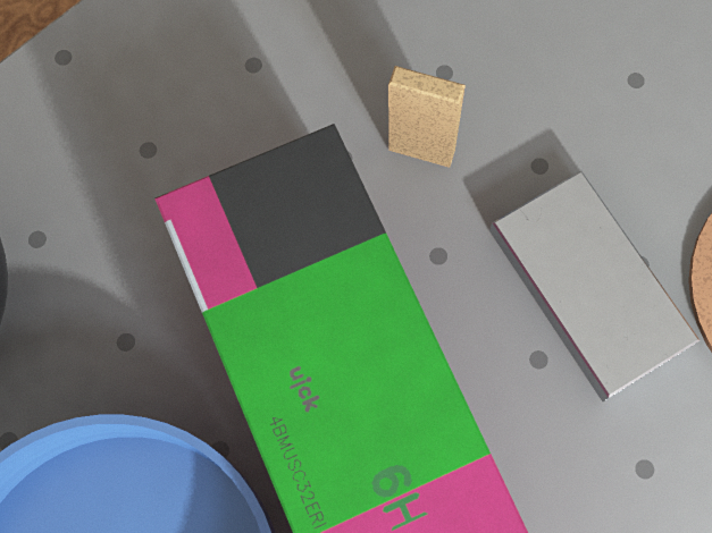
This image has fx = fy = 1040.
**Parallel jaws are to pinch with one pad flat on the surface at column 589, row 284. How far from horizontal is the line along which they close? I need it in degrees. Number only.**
90

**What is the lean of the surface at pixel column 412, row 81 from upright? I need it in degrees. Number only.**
89

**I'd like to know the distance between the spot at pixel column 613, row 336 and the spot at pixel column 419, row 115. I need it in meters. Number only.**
0.11

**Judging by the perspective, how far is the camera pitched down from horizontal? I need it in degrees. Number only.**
74

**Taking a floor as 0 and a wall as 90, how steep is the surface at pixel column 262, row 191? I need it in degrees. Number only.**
0

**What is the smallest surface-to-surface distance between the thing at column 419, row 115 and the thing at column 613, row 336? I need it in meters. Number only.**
0.03

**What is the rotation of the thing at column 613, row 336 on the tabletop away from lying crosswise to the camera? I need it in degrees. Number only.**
59

